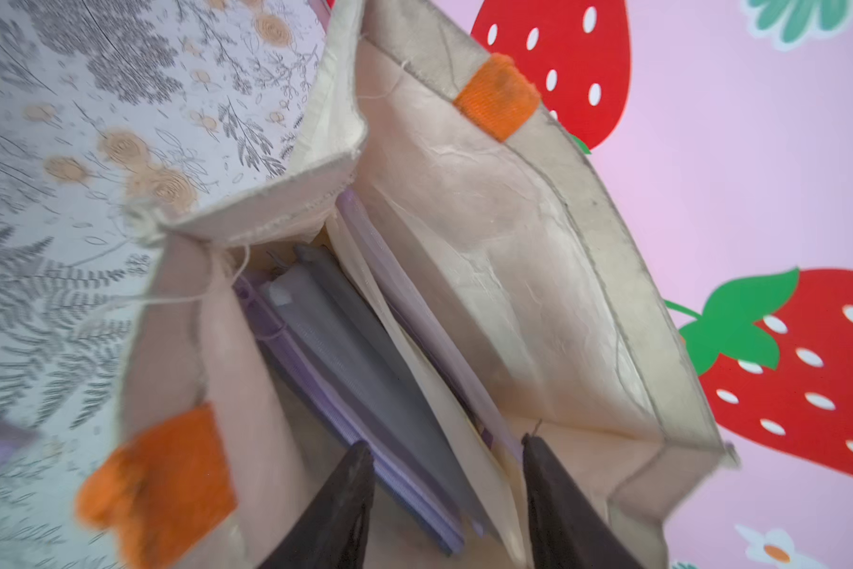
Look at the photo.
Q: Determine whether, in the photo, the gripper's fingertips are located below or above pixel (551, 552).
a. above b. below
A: a
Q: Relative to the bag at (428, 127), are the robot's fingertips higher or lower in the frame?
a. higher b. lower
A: b
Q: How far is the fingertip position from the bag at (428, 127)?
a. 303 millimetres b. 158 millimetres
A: b
